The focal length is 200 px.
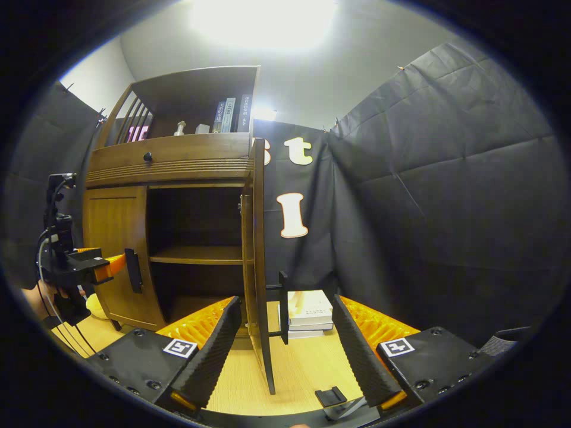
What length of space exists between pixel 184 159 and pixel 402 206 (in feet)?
2.594

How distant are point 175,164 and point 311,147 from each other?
118.1 centimetres

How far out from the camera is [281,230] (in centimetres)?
120.7

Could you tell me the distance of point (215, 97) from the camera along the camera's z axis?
68.3 centimetres

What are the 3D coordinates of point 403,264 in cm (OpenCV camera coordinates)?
(48.4, 23.1, 65.0)

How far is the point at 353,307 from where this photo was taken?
11.6cm

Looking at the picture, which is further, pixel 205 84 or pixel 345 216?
pixel 345 216

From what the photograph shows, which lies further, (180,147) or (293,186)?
(293,186)

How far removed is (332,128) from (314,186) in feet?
1.940

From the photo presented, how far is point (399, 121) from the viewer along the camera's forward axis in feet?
2.145

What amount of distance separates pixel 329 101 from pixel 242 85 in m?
1.194

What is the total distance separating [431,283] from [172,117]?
143.5 cm

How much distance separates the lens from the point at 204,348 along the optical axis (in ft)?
0.213

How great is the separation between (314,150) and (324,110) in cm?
53.0

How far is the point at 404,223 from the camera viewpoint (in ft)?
2.183

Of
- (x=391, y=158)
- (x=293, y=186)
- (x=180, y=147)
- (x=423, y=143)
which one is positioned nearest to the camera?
(x=180, y=147)

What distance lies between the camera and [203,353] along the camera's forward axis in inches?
2.35

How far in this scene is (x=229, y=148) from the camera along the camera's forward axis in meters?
0.462

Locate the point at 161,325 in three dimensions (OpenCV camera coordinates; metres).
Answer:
(-0.377, 0.378, 0.391)

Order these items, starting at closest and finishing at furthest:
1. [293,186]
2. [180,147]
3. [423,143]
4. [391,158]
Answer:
[180,147] → [423,143] → [391,158] → [293,186]

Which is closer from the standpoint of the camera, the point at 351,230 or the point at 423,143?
the point at 423,143

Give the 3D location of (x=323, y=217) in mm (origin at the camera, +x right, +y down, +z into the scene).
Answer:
(257, 25, 1278)

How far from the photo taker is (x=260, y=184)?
0.197 m
